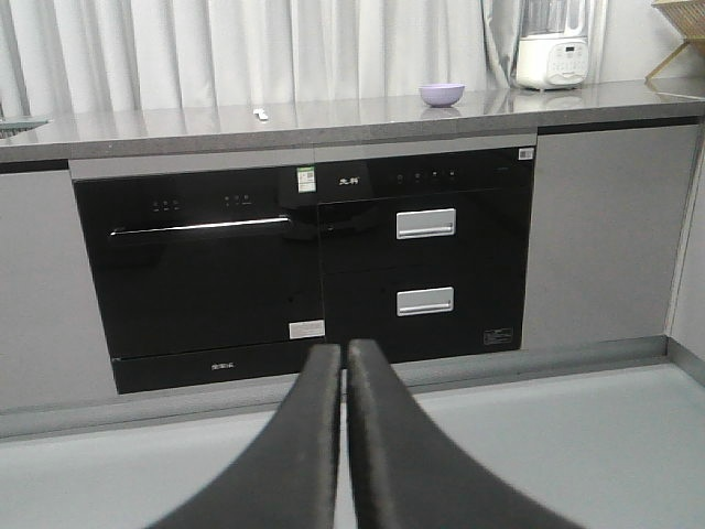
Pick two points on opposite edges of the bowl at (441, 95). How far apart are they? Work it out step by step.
Actual size ≈ 11.4 cm
Edge pixels: (421, 95), (462, 95)
Size in pixels = 462 - 421 = 41 px
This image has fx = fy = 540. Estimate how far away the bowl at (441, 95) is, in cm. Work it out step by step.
Depth = focal length × actual size / size in pixels = 540 × 11.4 / 41 = 150.1 cm
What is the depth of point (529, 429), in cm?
148.4
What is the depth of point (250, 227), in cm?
139.8
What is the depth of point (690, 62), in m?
2.039
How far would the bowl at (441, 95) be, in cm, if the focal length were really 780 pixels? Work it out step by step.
Depth = focal length × actual size / size in pixels = 780 × 11.4 / 41 = 216.9 cm
